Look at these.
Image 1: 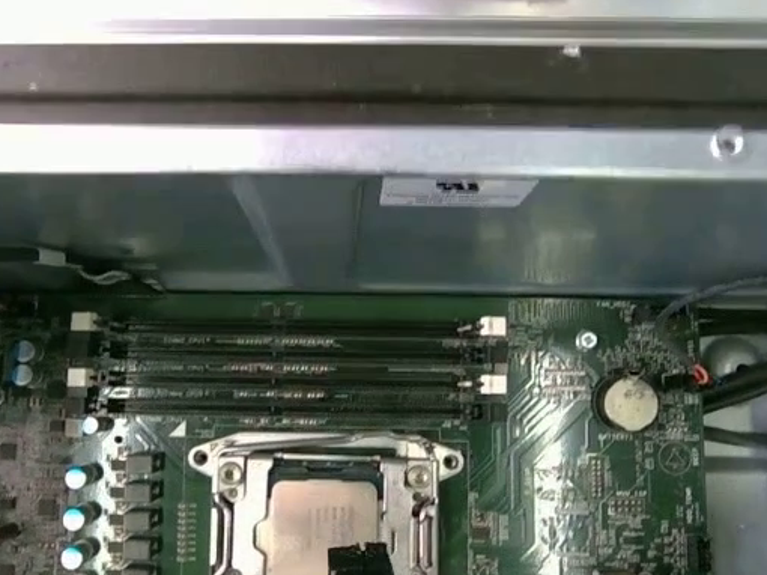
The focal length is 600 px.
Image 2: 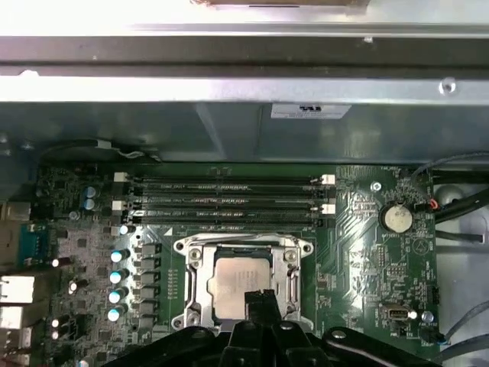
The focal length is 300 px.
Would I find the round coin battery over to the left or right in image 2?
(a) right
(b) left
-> (a) right
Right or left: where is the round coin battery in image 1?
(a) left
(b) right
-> (b) right
